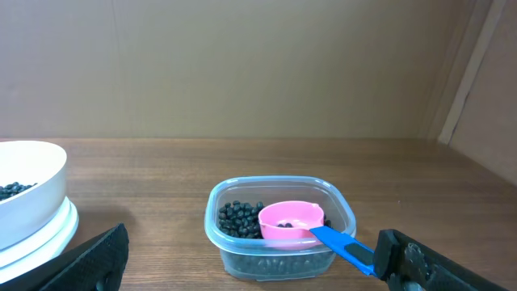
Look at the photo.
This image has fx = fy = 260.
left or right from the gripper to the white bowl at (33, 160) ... Left.
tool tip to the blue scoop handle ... 15.3 cm.
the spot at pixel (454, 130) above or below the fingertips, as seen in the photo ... Above.
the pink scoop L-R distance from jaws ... Right 5.5 cm.
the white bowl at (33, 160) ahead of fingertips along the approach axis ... 23.5 cm.
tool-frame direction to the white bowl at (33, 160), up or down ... Down.
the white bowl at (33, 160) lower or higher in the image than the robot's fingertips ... Higher.
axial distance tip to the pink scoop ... 18.9 cm.
